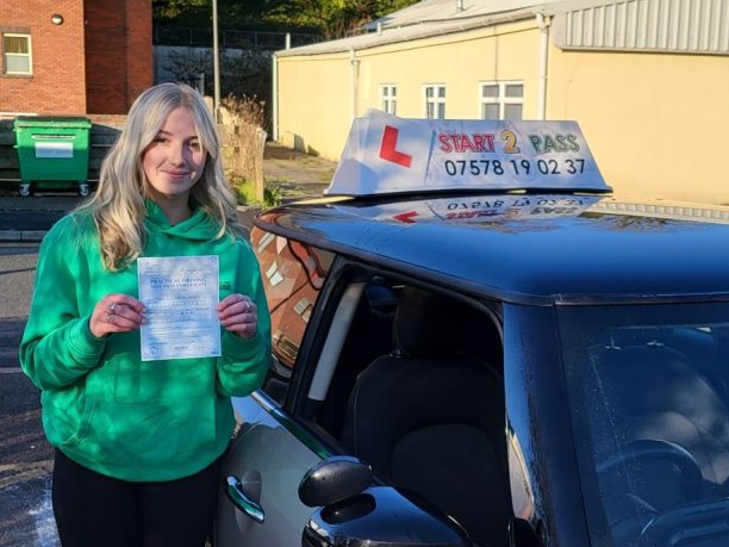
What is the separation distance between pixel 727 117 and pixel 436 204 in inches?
632

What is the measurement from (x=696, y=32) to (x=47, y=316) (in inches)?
645

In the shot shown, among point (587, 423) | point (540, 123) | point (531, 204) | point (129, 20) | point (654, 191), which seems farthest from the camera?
point (129, 20)

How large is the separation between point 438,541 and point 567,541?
22 cm

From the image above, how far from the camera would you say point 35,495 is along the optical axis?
15.4 feet

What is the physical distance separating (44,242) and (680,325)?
1498mm

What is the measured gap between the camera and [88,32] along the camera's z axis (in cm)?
2807

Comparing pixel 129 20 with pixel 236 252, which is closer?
pixel 236 252

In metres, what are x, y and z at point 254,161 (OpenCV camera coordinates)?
(-1.64, -1.67, 14.46)

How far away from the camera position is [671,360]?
1907mm

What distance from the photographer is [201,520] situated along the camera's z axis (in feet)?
8.16

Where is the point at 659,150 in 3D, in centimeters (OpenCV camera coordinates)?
(526, -219, 1710)

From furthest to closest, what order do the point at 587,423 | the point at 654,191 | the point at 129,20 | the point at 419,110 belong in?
the point at 129,20 > the point at 419,110 > the point at 654,191 > the point at 587,423

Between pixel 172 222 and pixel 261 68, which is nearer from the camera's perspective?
pixel 172 222

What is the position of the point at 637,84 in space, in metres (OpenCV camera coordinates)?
(4.76, -3.30, 16.70)

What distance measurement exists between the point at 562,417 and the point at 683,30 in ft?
53.9

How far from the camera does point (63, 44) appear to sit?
25.0 meters

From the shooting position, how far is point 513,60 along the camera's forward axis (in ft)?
56.1

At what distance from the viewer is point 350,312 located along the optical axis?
8.58 feet

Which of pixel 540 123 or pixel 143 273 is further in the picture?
pixel 540 123

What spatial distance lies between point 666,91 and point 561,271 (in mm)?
16264

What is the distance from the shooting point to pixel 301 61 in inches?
1250

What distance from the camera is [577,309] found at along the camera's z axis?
5.66 ft
